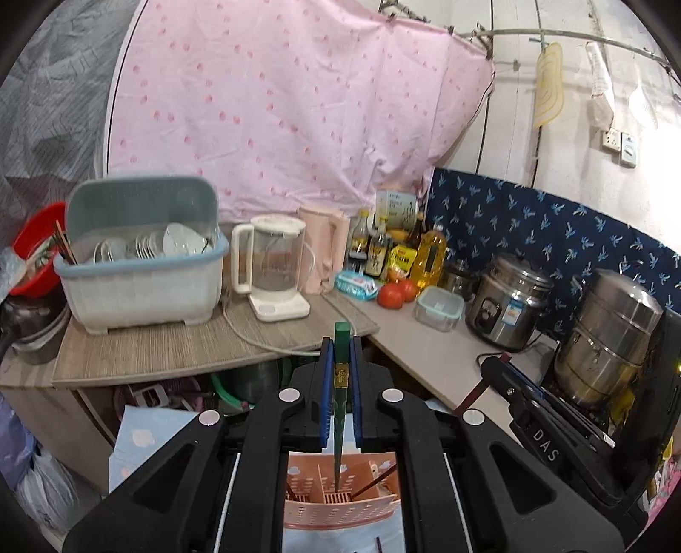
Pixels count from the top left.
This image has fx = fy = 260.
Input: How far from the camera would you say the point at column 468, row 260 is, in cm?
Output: Around 108.6 cm.
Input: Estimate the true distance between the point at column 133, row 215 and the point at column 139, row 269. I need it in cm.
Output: Around 26.1 cm.
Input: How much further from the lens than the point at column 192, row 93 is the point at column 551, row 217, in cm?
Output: Around 23.3 cm.
